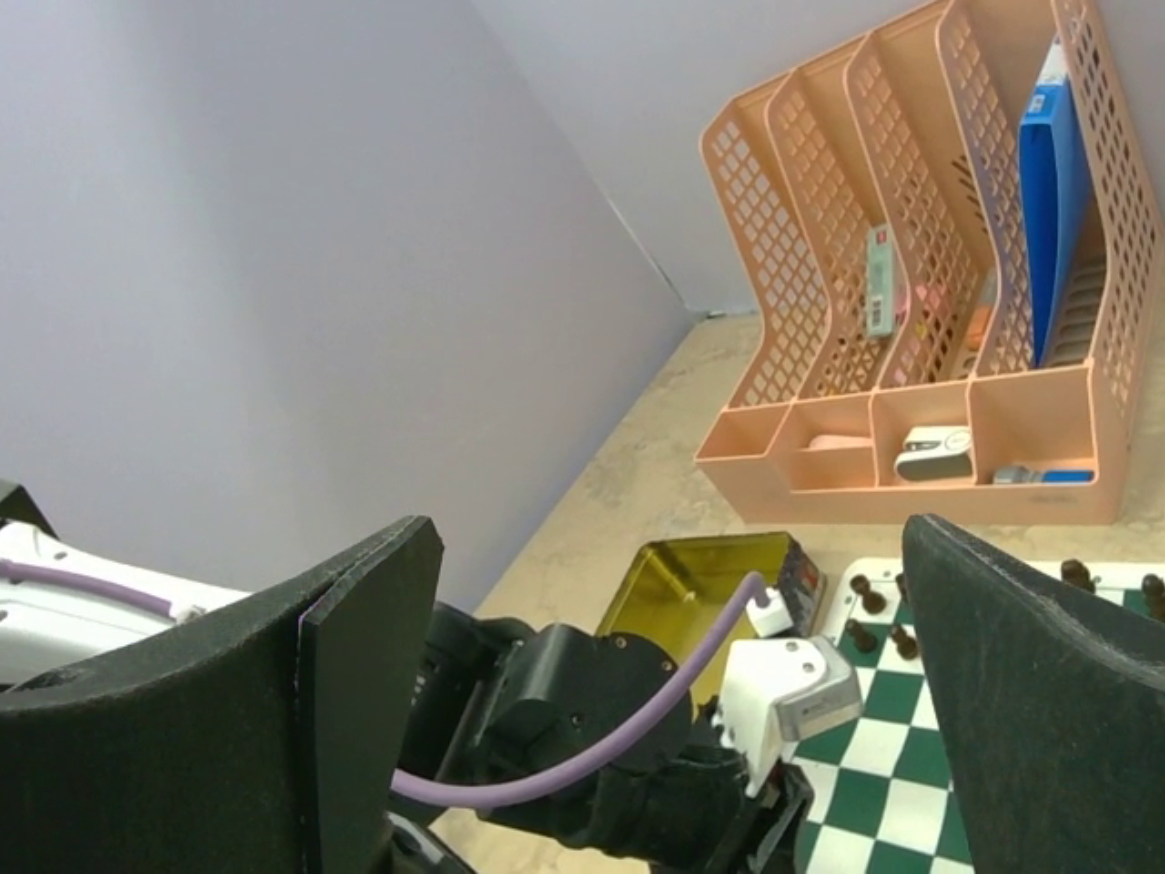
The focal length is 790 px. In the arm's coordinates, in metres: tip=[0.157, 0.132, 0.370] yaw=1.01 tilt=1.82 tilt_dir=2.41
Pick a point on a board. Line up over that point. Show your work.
Board: at (885, 820)
Spot straight below the gripper: below the image
Error right in the image ≈ -0.087 m
Error up in the image ≈ 0.150 m
Image right, in the arm's axes = (cos(yaw), sin(yaw)) = (cos(1.01), sin(1.01)) = (0.532, 0.847)
Image up, in the arm's axes = (-sin(yaw), cos(yaw)) = (-0.847, 0.532)
Move = error right · image right + error up · image up = -0.087 · (0.532, 0.847) + 0.150 · (-0.847, 0.532) = (-0.173, 0.006) m
Target = tip + move = (0.157, 0.132) + (-0.173, 0.006) = (-0.016, 0.138) m
Distance to move = √((-0.173)² + 0.006²) = 0.173 m
Lined up before moving (within 0.02 m)? 0.173 ≥ 0.02, so no
